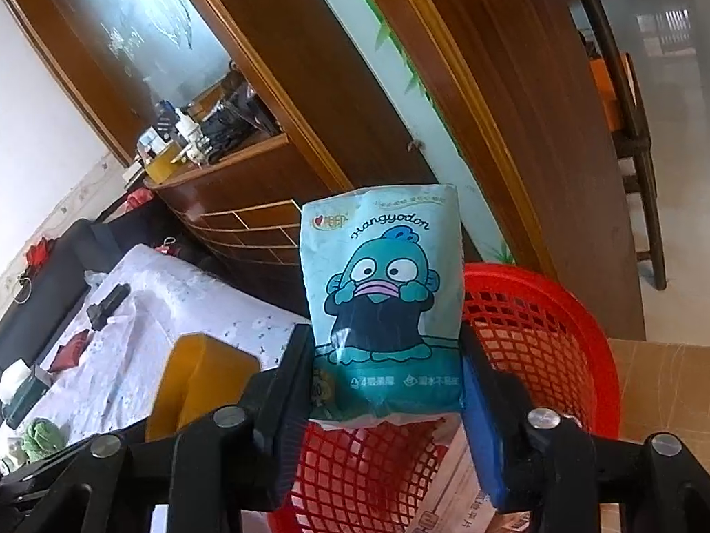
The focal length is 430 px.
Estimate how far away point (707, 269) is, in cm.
90.5
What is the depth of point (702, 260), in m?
0.931
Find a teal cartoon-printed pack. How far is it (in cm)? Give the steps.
Pixel: (381, 258)
Edge pixels: (377, 187), (393, 421)
Size in the image = √((393 - 377)² + (421 - 187)²) = 235 px
Real size ≈ 6.2 cm
Depth = focal length × real size / size in the image = 430 × 6.2 / 235 = 11.3 cm
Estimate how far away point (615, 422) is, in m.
0.154
